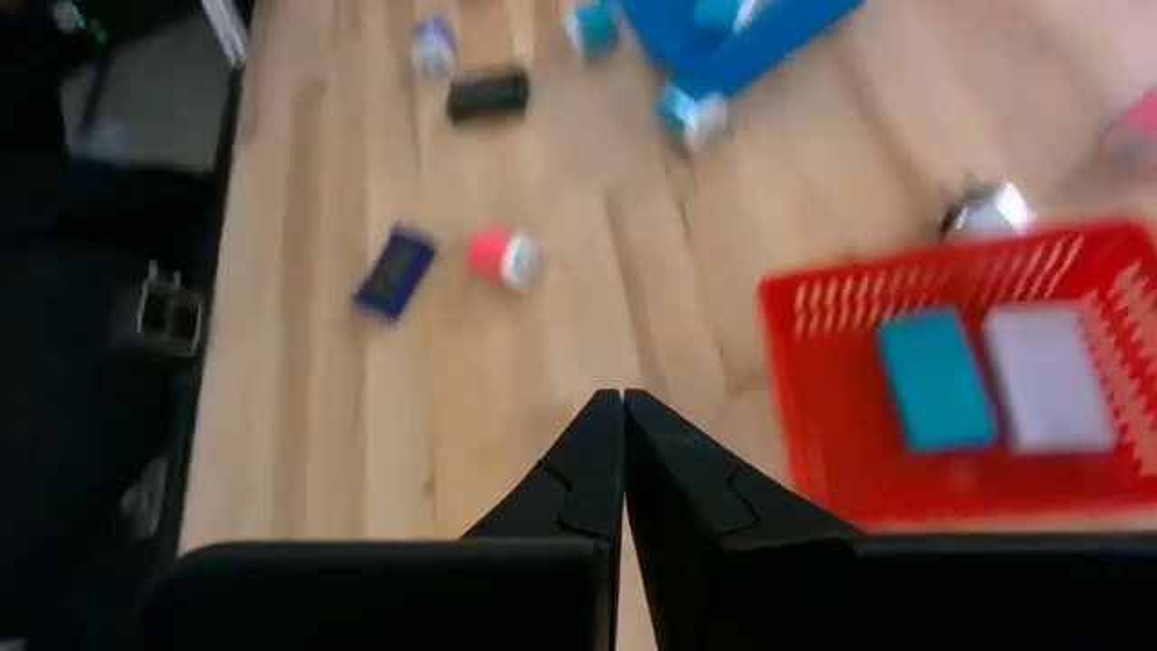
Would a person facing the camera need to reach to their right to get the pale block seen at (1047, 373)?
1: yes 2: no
2: no

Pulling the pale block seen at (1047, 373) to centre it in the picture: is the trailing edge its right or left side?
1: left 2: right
2: right

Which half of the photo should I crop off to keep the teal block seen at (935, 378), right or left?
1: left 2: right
1: left

